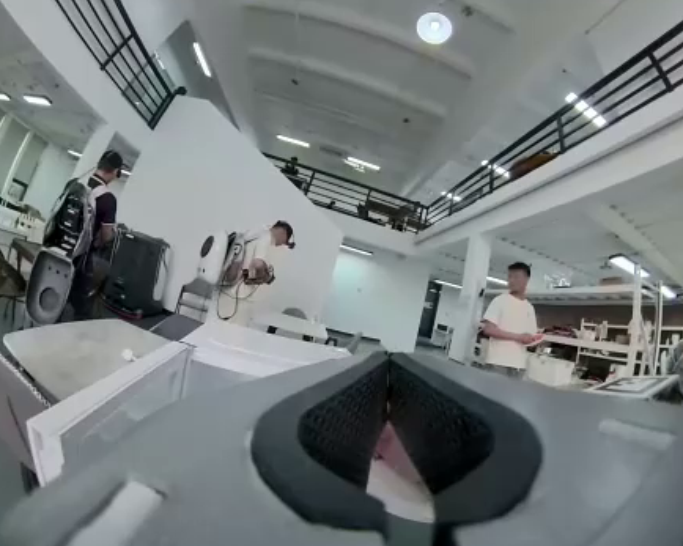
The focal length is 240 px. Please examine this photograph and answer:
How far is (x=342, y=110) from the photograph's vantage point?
4925 mm

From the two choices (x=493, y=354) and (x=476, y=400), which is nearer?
(x=476, y=400)

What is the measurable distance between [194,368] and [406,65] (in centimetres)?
521.8

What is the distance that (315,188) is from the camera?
5024 mm

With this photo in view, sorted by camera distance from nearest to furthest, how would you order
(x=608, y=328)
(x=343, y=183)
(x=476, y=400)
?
1. (x=476, y=400)
2. (x=608, y=328)
3. (x=343, y=183)

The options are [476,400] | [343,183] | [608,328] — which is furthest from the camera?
[343,183]

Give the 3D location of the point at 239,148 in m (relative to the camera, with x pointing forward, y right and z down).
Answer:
(3.337, -1.633, -1.846)

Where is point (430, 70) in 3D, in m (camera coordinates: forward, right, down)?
(3.279, 1.515, -3.825)

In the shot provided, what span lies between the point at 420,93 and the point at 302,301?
4.56m

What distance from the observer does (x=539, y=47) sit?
1950 millimetres

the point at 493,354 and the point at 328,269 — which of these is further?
the point at 328,269

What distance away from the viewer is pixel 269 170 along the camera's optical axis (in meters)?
3.42

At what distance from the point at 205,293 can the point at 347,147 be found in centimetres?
513.6

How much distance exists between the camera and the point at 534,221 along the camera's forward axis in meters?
1.99

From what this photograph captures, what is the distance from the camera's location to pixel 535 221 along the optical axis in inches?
77.73

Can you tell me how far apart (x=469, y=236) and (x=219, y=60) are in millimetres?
5910

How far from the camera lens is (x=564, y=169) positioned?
144.0 cm

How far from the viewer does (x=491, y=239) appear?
283.8 centimetres

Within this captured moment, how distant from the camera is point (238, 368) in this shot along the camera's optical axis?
507mm

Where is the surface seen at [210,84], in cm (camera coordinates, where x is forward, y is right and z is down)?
(412.8, -313.1, -396.8)

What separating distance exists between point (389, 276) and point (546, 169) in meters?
4.18

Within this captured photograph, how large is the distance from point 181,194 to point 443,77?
4.92 meters

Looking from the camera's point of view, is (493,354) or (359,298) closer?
(493,354)
